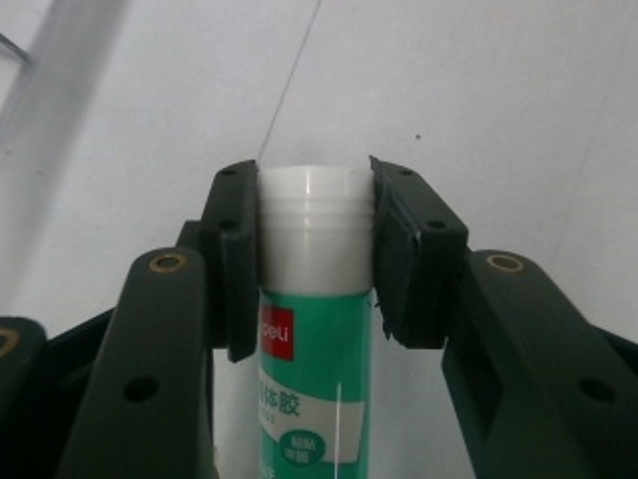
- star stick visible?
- Nope
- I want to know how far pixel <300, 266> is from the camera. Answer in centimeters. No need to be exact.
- Approx. 9 centimeters
